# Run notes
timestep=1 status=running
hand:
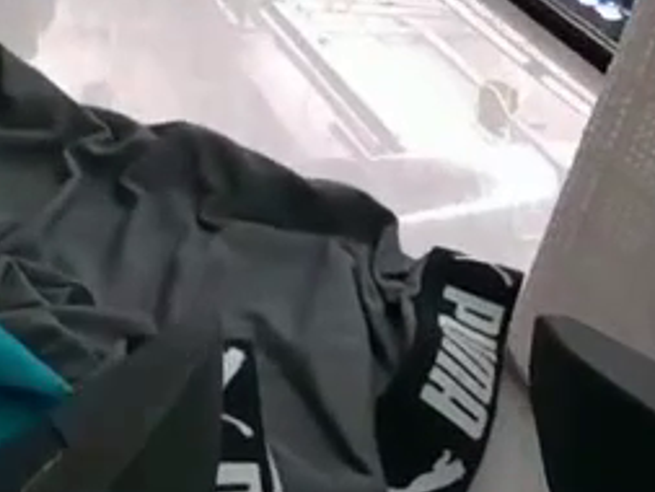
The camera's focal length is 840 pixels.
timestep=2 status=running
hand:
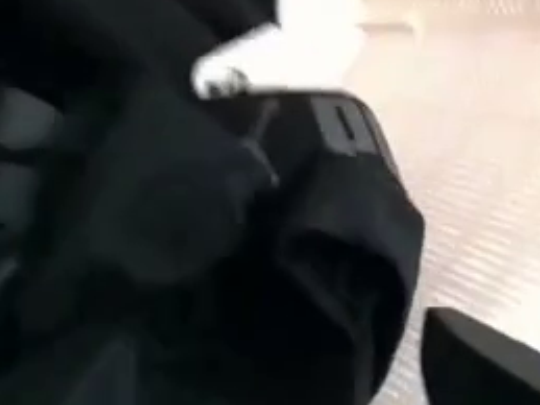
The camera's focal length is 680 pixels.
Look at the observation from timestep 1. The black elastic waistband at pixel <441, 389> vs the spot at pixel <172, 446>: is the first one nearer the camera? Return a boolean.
False

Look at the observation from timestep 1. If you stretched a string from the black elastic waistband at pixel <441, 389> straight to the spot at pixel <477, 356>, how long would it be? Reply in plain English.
Between the black elastic waistband at pixel <441, 389> and the spot at pixel <477, 356>, the distance is 28 millimeters.

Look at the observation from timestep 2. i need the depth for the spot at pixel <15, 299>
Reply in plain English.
The depth of the spot at pixel <15, 299> is 117 millimeters.

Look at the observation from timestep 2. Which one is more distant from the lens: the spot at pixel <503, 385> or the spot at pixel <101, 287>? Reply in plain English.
Given the spot at pixel <503, 385> and the spot at pixel <101, 287>, the farther one from the lens is the spot at pixel <101, 287>.

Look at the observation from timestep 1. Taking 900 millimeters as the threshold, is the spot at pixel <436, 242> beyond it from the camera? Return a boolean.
False

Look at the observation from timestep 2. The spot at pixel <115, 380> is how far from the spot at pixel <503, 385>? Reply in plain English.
The distance from the spot at pixel <503, 385> to the spot at pixel <115, 380> is 48 millimeters.

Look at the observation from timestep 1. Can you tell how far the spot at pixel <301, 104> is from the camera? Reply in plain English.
From where the picture was taken, the spot at pixel <301, 104> is about 446 millimeters away.

